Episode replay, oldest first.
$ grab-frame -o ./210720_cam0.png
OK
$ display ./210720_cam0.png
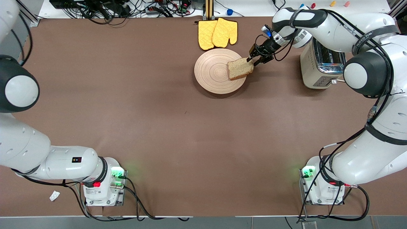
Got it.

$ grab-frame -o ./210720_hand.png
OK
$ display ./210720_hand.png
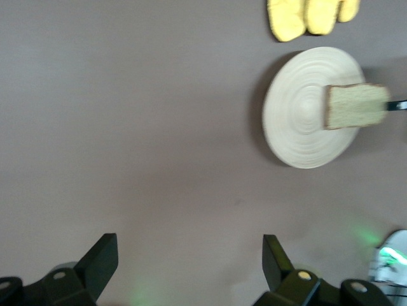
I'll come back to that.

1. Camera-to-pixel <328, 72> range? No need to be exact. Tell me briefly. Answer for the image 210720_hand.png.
About 61 centimeters.
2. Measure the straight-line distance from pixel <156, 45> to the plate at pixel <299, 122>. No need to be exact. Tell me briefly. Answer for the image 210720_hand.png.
It's about 40 centimeters.
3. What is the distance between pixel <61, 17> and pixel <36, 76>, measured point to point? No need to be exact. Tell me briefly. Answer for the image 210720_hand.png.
12 centimeters
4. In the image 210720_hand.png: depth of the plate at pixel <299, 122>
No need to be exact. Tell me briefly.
Roughly 64 centimeters.
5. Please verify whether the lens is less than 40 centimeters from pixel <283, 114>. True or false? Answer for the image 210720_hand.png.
False.
